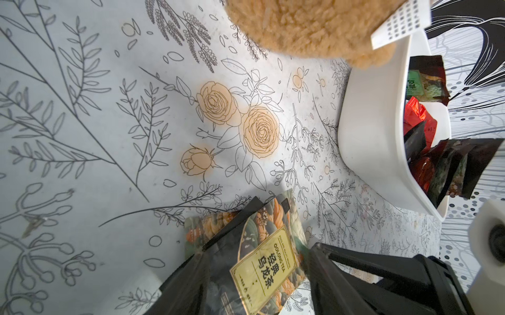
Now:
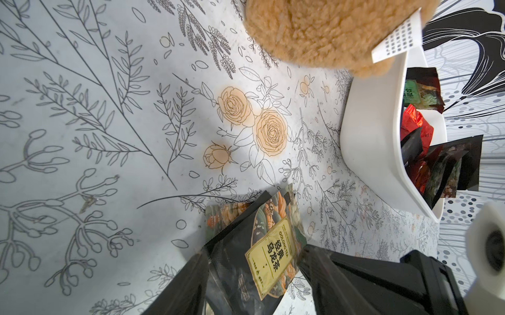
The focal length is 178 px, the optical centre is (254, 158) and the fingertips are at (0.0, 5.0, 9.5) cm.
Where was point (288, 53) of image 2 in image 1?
[277, 42]
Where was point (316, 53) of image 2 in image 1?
[308, 40]
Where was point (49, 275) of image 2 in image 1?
out of view
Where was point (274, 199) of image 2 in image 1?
[269, 207]
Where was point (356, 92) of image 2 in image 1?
[354, 84]
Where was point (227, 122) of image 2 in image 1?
[208, 121]
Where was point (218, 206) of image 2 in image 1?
[199, 218]
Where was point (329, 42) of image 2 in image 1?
[322, 27]
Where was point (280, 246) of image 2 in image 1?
[275, 260]
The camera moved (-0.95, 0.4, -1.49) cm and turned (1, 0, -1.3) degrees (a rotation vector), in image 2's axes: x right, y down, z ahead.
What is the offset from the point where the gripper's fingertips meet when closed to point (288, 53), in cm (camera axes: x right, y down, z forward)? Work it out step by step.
In image 1: (277, 42)
Lens distortion: small
With the camera's turn undone = (277, 42) rotated by (-1, 0, 1.3) degrees = (279, 47)
Parallax in x = 279 − 288 = -9 px, too small to triangulate
Depth by eye ≈ 14.5 cm
Right of the camera ≈ 2.8 cm
Down from the camera ≈ -8.1 cm
From the fingertips = (right, down, depth) − fingertips = (2.8, -8.1, 14.5) − (0.0, 5.0, 9.5) = (2.8, -13.1, 5.0) cm
Between the fingers? no
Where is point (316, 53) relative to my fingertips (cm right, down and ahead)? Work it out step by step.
In image 1: (308, 40)
Lens distortion: small
With the camera's turn undone = (308, 40) rotated by (-1, 0, 1.3) degrees = (310, 46)
Parallax in y = 46 − 53 = -7 px, too small to triangulate
Depth by eye ≈ 13.2 cm
Right of the camera ≈ 4.6 cm
Down from the camera ≈ -7.4 cm
From the fingertips = (right, down, depth) − fingertips = (4.6, -7.4, 13.2) − (0.0, 5.0, 9.5) = (4.6, -12.4, 3.7) cm
Between the fingers? no
